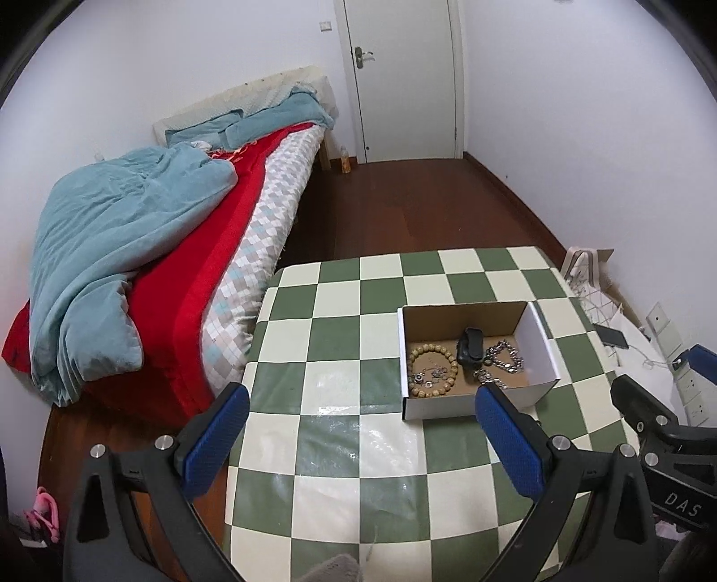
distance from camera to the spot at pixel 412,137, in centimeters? 195.4 cm.
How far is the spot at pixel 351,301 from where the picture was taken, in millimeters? 447 mm.
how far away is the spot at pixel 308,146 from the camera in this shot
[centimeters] 120.0 cm.
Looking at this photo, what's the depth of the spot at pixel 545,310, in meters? 0.384 m.
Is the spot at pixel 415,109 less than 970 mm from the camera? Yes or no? No.
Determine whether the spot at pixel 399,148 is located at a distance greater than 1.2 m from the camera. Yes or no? Yes.
